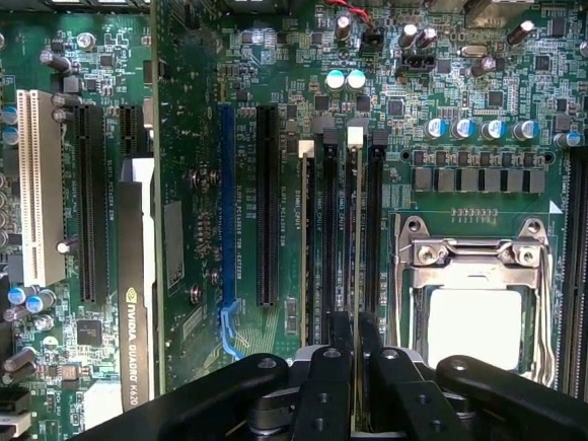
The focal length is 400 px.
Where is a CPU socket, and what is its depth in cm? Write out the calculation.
Pixel: (474, 294)
Endpoints: (395, 299), (551, 301)
Size in the image = √((551 - 395)² + (301 - 299)²) = 156 px
Real size ≈ 7.3 cm
Depth = focal length · real size / size in the image = 400 · 7.3 / 156 = 18.7 cm
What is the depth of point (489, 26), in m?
0.179
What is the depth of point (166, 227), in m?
0.120
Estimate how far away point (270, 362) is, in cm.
10.3
